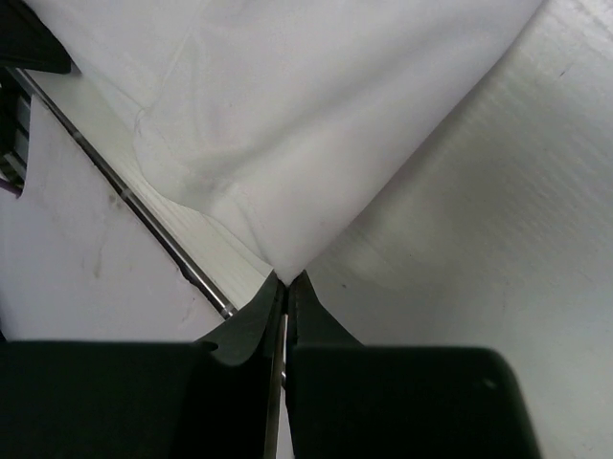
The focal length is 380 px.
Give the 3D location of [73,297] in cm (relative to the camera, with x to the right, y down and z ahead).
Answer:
(-20.0, 5.4, 31.9)

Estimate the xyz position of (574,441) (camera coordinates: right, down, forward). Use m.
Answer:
(0.098, 0.076, 0.137)

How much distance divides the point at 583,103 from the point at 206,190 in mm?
132

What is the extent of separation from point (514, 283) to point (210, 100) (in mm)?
132

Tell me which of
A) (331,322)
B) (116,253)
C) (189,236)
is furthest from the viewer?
(116,253)

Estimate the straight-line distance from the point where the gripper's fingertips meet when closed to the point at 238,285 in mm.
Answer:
63

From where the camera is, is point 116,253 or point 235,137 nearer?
point 235,137

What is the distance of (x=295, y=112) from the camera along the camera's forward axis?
131mm

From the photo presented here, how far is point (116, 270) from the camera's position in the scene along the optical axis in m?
0.262

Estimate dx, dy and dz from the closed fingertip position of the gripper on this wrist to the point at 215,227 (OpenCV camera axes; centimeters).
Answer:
(-4.1, -2.1, 4.7)

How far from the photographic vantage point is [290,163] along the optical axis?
0.454 ft

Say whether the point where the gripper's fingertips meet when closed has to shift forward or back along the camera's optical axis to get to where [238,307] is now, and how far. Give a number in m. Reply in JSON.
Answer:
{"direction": "forward", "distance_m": 0.060}

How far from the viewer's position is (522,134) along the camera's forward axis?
4.44 inches

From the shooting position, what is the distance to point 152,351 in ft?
0.109

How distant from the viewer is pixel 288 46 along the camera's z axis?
5.05 inches

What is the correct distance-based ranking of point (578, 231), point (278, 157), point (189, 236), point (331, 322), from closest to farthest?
point (331, 322), point (578, 231), point (278, 157), point (189, 236)

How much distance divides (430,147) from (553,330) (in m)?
0.075

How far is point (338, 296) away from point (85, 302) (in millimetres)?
242

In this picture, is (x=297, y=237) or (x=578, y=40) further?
(x=297, y=237)

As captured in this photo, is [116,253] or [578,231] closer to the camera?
[578,231]

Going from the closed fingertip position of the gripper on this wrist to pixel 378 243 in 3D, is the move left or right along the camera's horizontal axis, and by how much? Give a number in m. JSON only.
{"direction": "right", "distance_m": 0.035}

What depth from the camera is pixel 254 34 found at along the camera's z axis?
13.5 cm

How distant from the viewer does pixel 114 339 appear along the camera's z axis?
0.303 meters

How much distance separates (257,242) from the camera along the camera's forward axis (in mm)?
148

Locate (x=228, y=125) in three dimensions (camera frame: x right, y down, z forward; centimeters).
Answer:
(-3.0, -4.2, 14.4)

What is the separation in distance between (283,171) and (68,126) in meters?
0.179

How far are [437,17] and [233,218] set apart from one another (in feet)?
0.325
